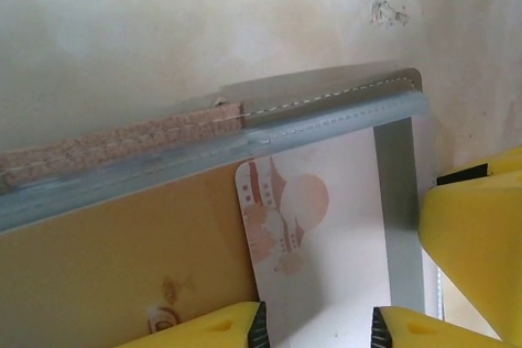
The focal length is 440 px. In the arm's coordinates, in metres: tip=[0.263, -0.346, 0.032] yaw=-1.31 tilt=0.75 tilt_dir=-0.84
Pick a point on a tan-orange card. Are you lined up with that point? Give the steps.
Tan-orange card: at (107, 264)
Spot straight below the gripper: (306, 316)
Gap right in the picture ≈ -0.039 m
Gap up in the picture ≈ 0.020 m
Picture right, in the arm's axes = (cos(yaw), sin(yaw)) = (cos(-1.31), sin(-1.31)) = (0.258, -0.966)
Picture up, in the arm's axes = (-sin(yaw), cos(yaw)) = (0.966, 0.258)
Move = gap right * picture right + gap up * picture up = -0.039 * (0.258, -0.966) + 0.020 * (0.966, 0.258) = (0.009, 0.043) m
New position = tip + move = (0.263, -0.346) + (0.009, 0.043) = (0.272, -0.303) m
Distance to move = sqrt(0.009^2 + 0.043^2) = 0.044 m
Lined up (within 0.02 m)? 0.044 >= 0.02, so no
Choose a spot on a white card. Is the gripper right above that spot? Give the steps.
White card: at (315, 230)
Spot straight below the gripper: (306, 316)
Gap right in the picture ≈ 0.002 m
Gap up in the picture ≈ 0.020 m
Picture right, in the arm's axes = (cos(yaw), sin(yaw)) = (cos(-1.31), sin(-1.31)) = (0.258, -0.966)
Picture up, in the arm's axes = (-sin(yaw), cos(yaw)) = (0.966, 0.258)
Move = gap right * picture right + gap up * picture up = 0.002 * (0.258, -0.966) + 0.020 * (0.966, 0.258) = (0.020, 0.003) m
New position = tip + move = (0.263, -0.346) + (0.020, 0.003) = (0.283, -0.343) m
Distance to move = sqrt(0.020^2 + 0.003^2) = 0.02022 m
Lined up (within 0.02 m)? 0.02022 >= 0.02, so no
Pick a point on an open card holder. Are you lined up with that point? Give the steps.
Open card holder: at (337, 107)
Spot straight below the gripper: (306, 316)
Gap right in the picture ≈ 0.009 m
Gap up in the picture ≈ 0.047 m
Picture right, in the arm's axes = (cos(yaw), sin(yaw)) = (cos(-1.31), sin(-1.31)) = (0.258, -0.966)
Picture up, in the arm's axes = (-sin(yaw), cos(yaw)) = (0.966, 0.258)
Move = gap right * picture right + gap up * picture up = 0.009 * (0.258, -0.966) + 0.047 * (0.966, 0.258) = (0.048, 0.003) m
New position = tip + move = (0.263, -0.346) + (0.048, 0.003) = (0.311, -0.343) m
Distance to move = sqrt(0.048^2 + 0.003^2) = 0.048 m
Lined up (within 0.02 m)? 0.048 >= 0.02, so no
